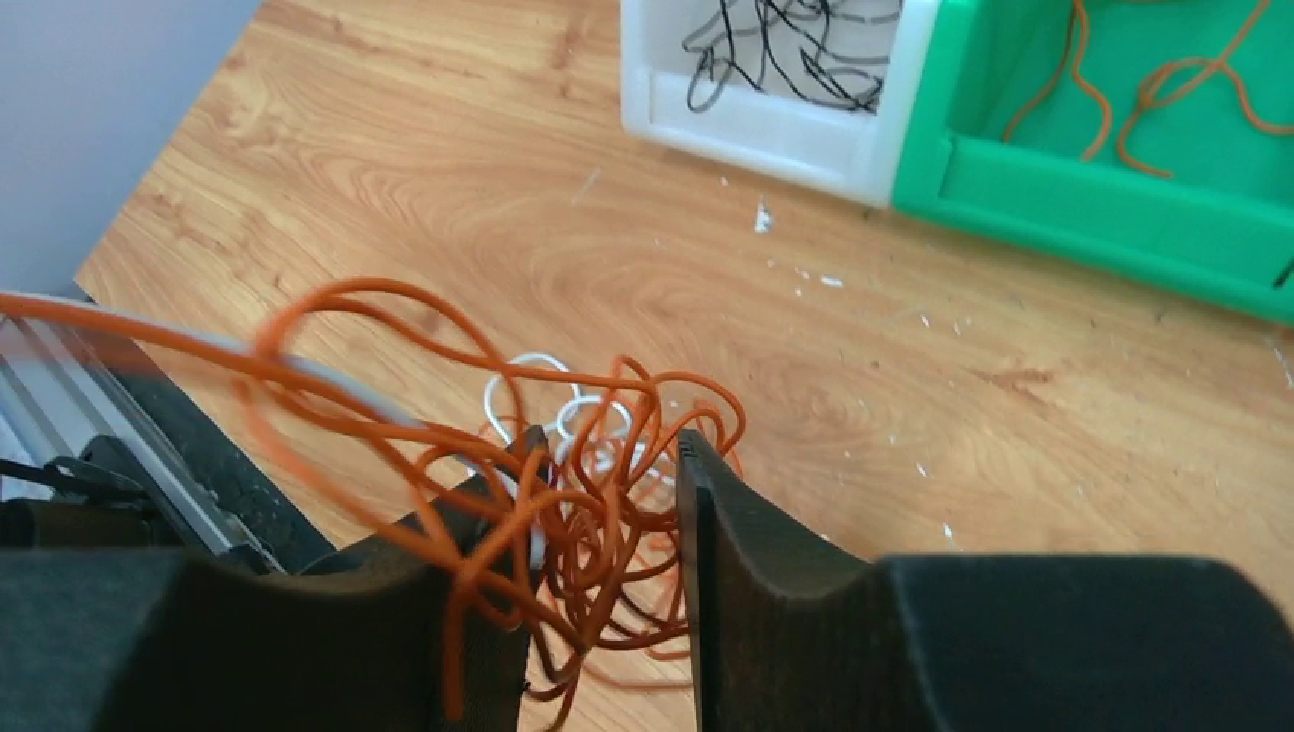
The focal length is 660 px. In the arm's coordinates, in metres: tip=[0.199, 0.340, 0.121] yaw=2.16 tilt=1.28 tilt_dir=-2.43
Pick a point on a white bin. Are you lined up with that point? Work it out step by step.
White bin: at (829, 148)
Spot straight below the gripper: (740, 518)
Offset right in the image: about 0.051 m
Offset up in the image: about 0.118 m
Image right, in the arm's axes = (cos(yaw), sin(yaw)) = (cos(2.16), sin(2.16)) = (-0.556, 0.831)
Image up, in the arm's axes = (-sin(yaw), cos(yaw)) = (-0.831, -0.556)
Move = offset right * image right + offset up * image up = 0.051 * (-0.556, 0.831) + 0.118 * (-0.831, -0.556) = (-0.126, -0.023) m
New position = tip + move = (0.199, 0.340) + (-0.126, -0.023) = (0.073, 0.317) m
Length of the move = sqrt((-0.126)^2 + (-0.023)^2) = 0.128 m
Lined up (within 0.02 m)? 0.128 >= 0.02, so no
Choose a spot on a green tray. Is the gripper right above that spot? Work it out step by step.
Green tray: at (1192, 232)
Spot straight below the gripper: (740, 518)
Offset right in the image: about 0.142 m
Offset up in the image: about 0.061 m
Image right, in the arm's axes = (cos(yaw), sin(yaw)) = (cos(2.16), sin(2.16)) = (-0.556, 0.831)
Image up, in the arm's axes = (-sin(yaw), cos(yaw)) = (-0.831, -0.556)
Move = offset right * image right + offset up * image up = 0.142 * (-0.556, 0.831) + 0.061 * (-0.831, -0.556) = (-0.130, 0.084) m
New position = tip + move = (0.199, 0.340) + (-0.130, 0.084) = (0.069, 0.424) m
Length of the move = sqrt((-0.130)^2 + 0.084^2) = 0.155 m
Lined up (within 0.02 m)? 0.155 >= 0.02, so no
